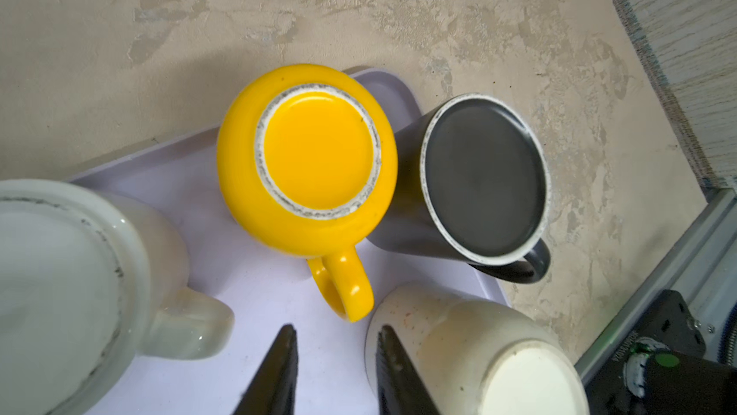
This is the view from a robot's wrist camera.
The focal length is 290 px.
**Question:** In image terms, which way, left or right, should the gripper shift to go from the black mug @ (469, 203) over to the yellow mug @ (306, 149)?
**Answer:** left

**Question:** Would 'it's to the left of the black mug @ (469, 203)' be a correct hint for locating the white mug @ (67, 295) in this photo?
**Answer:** yes

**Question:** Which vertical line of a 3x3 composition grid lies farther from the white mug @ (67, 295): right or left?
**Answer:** right

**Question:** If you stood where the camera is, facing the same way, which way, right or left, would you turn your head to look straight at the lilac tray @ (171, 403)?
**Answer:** left

